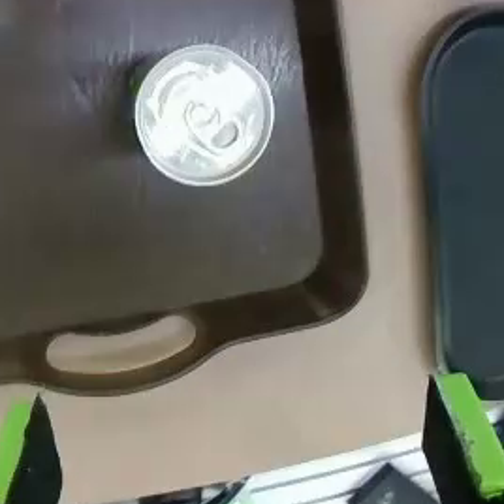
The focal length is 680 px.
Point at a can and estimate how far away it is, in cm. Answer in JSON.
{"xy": [204, 102], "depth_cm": 24.7}
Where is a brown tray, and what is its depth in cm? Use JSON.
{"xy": [4, 219], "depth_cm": 36.1}
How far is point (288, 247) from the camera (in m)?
0.390
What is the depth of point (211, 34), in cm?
36.2
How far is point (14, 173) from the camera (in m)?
0.357
